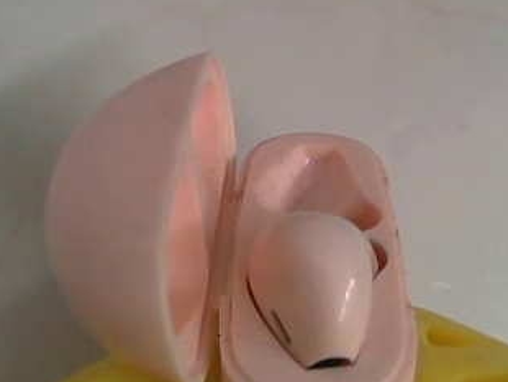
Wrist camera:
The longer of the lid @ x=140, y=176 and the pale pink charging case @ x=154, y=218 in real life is the pale pink charging case.
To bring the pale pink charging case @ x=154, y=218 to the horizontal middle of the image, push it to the right.
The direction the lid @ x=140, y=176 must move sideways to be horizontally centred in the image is right.
